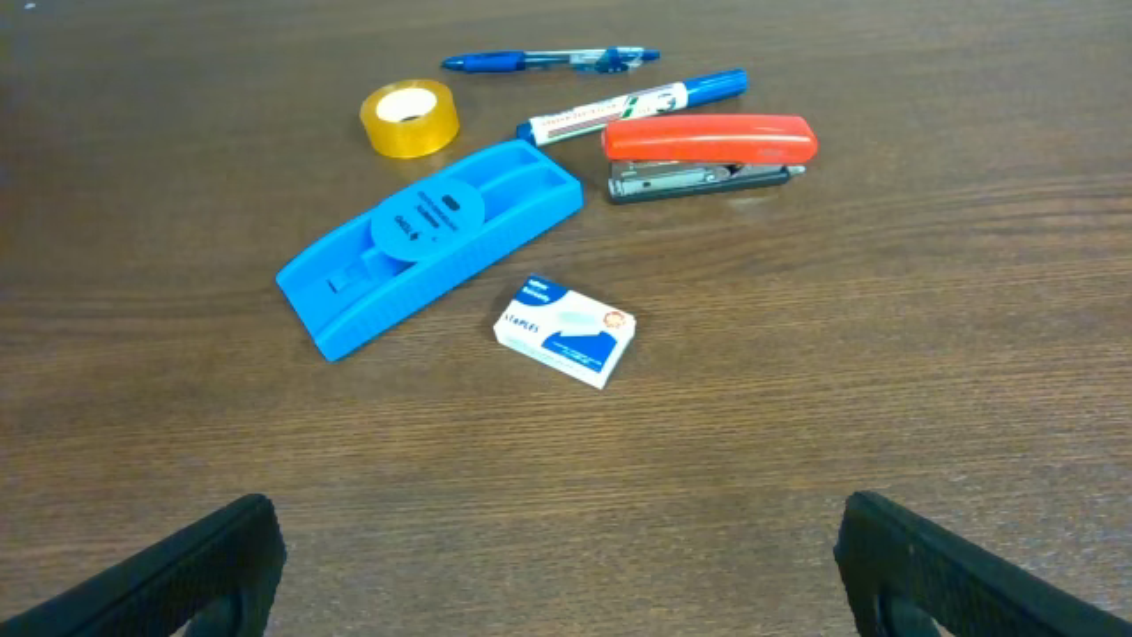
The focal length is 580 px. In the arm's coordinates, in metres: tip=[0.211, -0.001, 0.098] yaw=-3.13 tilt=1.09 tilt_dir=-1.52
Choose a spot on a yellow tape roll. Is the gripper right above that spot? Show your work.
Yellow tape roll: pixel (411, 121)
Spot straight below the gripper: (591, 628)
Offset right in the image ≈ -0.095 m
Offset up in the image ≈ 0.251 m
Image right, in the arm's axes = (cos(yaw), sin(yaw)) = (cos(-3.13), sin(-3.13)) = (-1.000, -0.012)
Image up, in the arm's axes = (-sin(yaw), cos(yaw)) = (0.012, -1.000)
Move = offset right * image right + offset up * image up = -0.095 * (-1.000, -0.012) + 0.251 * (0.012, -1.000) = (0.098, -0.250) m
Target = tip + move = (0.211, -0.001) + (0.098, -0.250) = (0.309, -0.251) m
Distance to move = sqrt(0.098^2 + (-0.250)^2) = 0.269 m
Lined up (within 0.02 m)? 0.269 >= 0.02, so no
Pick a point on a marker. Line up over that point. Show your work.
Marker: pixel (549, 130)
Spot straight below the gripper: (591, 628)
Offset right in the image ≈ -0.017 m
Offset up in the image ≈ 0.245 m
Image right, in the arm's axes = (cos(yaw), sin(yaw)) = (cos(-3.13), sin(-3.13)) = (-1.000, -0.012)
Image up, in the arm's axes = (-sin(yaw), cos(yaw)) = (0.012, -1.000)
Move = offset right * image right + offset up * image up = -0.017 * (-1.000, -0.012) + 0.245 * (0.012, -1.000) = (0.020, -0.245) m
Target = tip + move = (0.211, -0.001) + (0.020, -0.245) = (0.231, -0.246) m
Distance to move = sqrt(0.020^2 + (-0.245)^2) = 0.246 m
Lined up before moving (within 0.02 m)? 0.246 >= 0.02, so no
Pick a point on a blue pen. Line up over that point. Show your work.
Blue pen: pixel (619, 59)
Spot straight below the gripper: (591, 628)
Offset right in the image ≈ 0.026 m
Offset up in the image ≈ 0.322 m
Image right, in the arm's axes = (cos(yaw), sin(yaw)) = (cos(-3.13), sin(-3.13)) = (-1.000, -0.012)
Image up, in the arm's axes = (-sin(yaw), cos(yaw)) = (0.012, -1.000)
Move = offset right * image right + offset up * image up = 0.026 * (-1.000, -0.012) + 0.322 * (0.012, -1.000) = (-0.022, -0.322) m
Target = tip + move = (0.211, -0.001) + (-0.022, -0.322) = (0.189, -0.323) m
Distance to move = sqrt((-0.022)^2 + (-0.322)^2) = 0.323 m
Lined up before moving (within 0.02 m)? 0.323 >= 0.02, so no
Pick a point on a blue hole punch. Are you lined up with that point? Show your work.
Blue hole punch: pixel (379, 268)
Spot straight below the gripper: (591, 628)
Offset right in the image ≈ -0.090 m
Offset up in the image ≈ 0.140 m
Image right, in the arm's axes = (cos(yaw), sin(yaw)) = (cos(-3.13), sin(-3.13)) = (-1.000, -0.012)
Image up, in the arm's axes = (-sin(yaw), cos(yaw)) = (0.012, -1.000)
Move = offset right * image right + offset up * image up = -0.090 * (-1.000, -0.012) + 0.140 * (0.012, -1.000) = (0.092, -0.139) m
Target = tip + move = (0.211, -0.001) + (0.092, -0.139) = (0.303, -0.140) m
Distance to move = sqrt(0.092^2 + (-0.139)^2) = 0.167 m
Lined up (within 0.02 m)? 0.167 >= 0.02, so no
